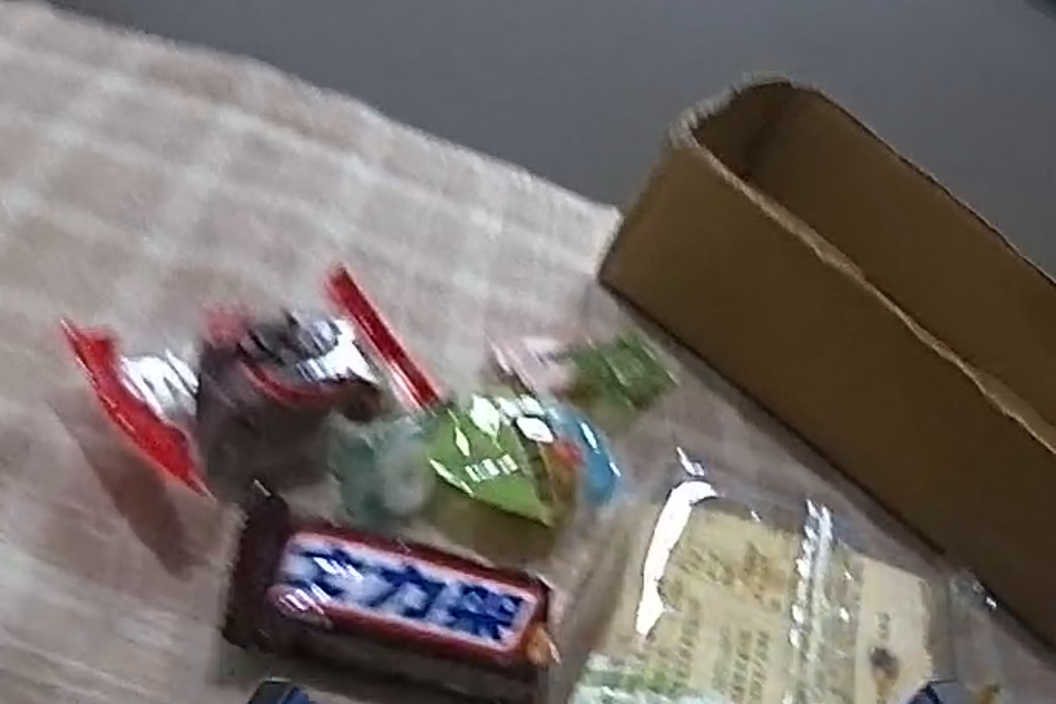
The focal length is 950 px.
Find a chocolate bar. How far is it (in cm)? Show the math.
Position in the image: (411, 612)
Edges: (233, 562), (548, 633)
Size in pixels = √((548 - 233)² + (633 - 562)²) = 323 px
Physical size ≈ 6.8 cm
Distance = focal length · physical size / size in pixels = 950 · 6.8 / 323 = 20.0 cm
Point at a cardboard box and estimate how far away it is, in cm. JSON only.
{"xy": [788, 249], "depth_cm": 29.9}
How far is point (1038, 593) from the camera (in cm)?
32.1
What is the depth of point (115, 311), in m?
0.22
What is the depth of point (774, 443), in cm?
32.9
